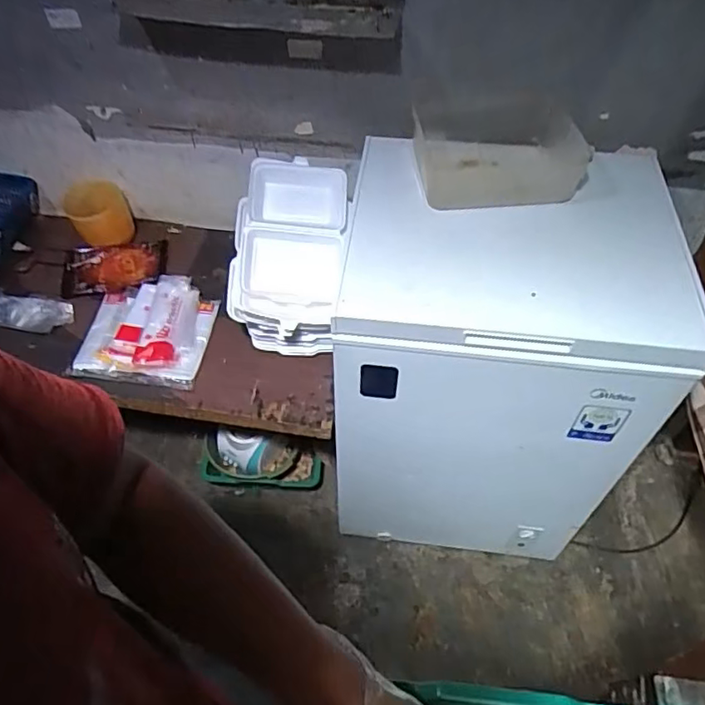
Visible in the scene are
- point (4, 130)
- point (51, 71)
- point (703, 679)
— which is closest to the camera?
point (703, 679)

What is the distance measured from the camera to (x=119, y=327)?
117.2 cm

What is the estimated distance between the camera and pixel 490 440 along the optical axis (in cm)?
104.0

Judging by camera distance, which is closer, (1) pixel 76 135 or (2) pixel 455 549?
(1) pixel 76 135

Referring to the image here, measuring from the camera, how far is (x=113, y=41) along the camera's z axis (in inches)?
41.35

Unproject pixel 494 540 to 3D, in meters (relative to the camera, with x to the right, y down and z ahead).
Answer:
(0.336, 0.447, 1.369)

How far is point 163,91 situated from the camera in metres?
1.14

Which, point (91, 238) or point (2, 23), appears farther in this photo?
point (91, 238)

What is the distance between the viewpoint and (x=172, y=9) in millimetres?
936

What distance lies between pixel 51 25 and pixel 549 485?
1.29m

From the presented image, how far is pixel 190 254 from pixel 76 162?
1.029 ft

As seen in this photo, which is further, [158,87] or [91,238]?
[91,238]

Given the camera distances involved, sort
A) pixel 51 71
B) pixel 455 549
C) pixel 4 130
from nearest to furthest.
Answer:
pixel 51 71
pixel 4 130
pixel 455 549

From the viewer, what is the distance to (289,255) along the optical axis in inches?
41.05

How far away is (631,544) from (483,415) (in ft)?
2.65

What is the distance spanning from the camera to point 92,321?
120.5 cm

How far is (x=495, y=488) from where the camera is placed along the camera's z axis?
1177mm

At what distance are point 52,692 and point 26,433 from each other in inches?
5.28

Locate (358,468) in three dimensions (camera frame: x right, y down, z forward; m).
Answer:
(0.013, 0.242, 1.206)

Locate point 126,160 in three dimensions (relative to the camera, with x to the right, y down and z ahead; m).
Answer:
(-0.505, -0.430, 1.290)

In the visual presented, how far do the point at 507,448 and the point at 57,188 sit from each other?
1152 mm

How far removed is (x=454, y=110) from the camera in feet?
3.40

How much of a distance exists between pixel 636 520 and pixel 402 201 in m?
1.11
